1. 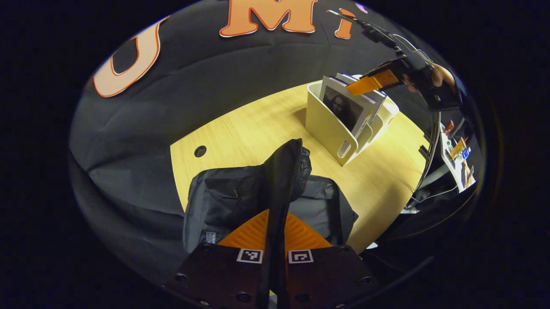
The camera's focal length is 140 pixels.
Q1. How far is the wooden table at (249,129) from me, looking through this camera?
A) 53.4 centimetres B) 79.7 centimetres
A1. A

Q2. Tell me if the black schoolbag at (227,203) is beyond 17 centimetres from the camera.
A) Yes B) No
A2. A

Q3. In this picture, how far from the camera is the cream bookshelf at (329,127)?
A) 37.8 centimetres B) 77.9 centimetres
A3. A

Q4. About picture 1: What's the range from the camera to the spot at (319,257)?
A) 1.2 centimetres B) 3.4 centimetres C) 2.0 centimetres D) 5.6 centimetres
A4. D

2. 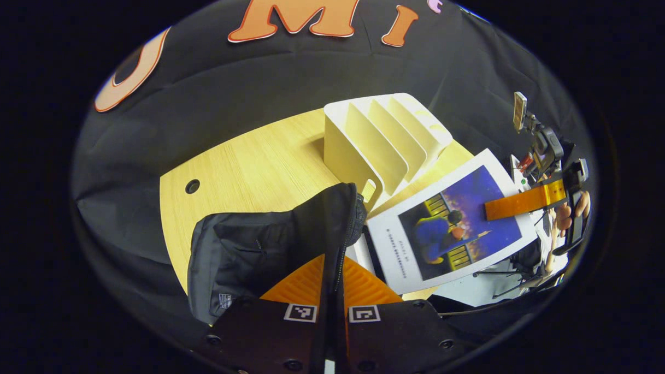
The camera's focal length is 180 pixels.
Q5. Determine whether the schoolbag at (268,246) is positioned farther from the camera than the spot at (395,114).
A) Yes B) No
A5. B

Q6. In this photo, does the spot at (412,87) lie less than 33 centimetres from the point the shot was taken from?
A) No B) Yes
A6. A

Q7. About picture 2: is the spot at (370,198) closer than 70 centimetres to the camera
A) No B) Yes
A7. B

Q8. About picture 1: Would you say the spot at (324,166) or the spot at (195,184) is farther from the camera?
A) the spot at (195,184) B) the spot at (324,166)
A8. B

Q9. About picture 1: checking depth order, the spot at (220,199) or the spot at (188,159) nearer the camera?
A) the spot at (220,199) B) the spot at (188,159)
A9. A

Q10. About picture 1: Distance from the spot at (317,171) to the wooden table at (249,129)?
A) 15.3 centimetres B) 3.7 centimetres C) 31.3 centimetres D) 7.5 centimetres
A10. C

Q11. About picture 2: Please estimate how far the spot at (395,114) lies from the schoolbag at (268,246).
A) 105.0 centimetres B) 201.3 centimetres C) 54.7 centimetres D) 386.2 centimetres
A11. C

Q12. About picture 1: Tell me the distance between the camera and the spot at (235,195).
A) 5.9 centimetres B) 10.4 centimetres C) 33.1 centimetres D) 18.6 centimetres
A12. C

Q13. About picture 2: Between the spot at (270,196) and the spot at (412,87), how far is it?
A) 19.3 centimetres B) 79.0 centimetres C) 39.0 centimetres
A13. B

